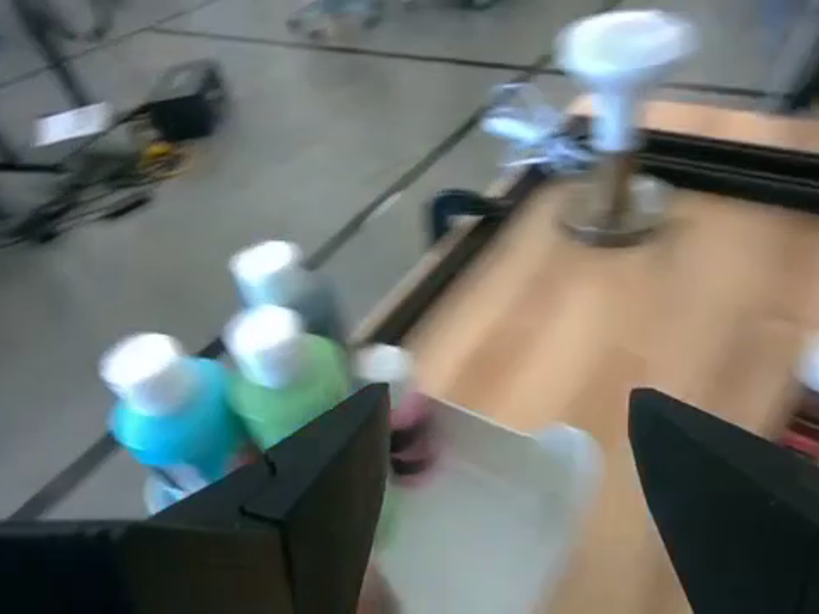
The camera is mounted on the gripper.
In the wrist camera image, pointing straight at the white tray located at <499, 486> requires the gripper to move down.
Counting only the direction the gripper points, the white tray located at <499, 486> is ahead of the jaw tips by 0.185 metres.
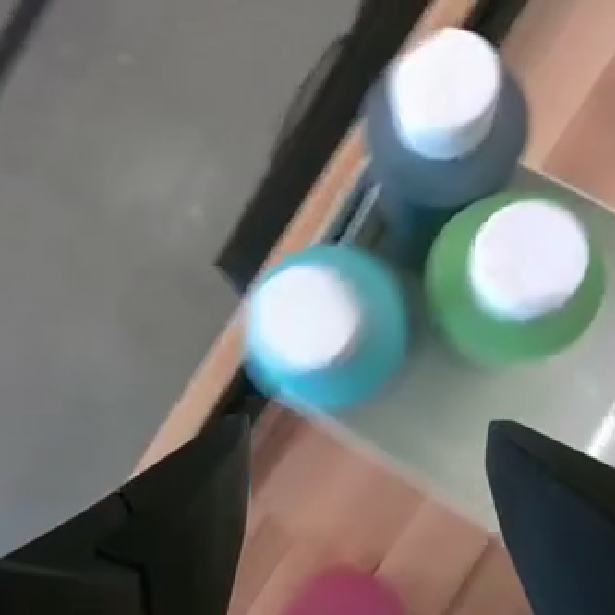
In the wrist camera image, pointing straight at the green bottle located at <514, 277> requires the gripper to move up.
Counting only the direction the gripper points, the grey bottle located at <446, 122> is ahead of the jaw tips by 0.066 metres.
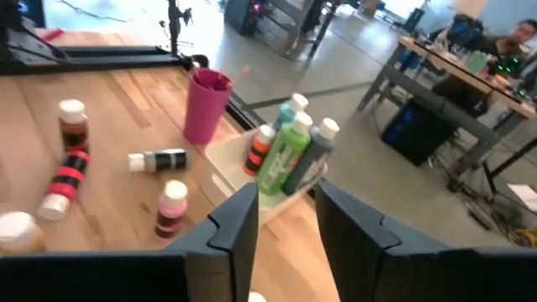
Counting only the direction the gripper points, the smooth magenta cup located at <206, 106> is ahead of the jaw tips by 0.378 metres.
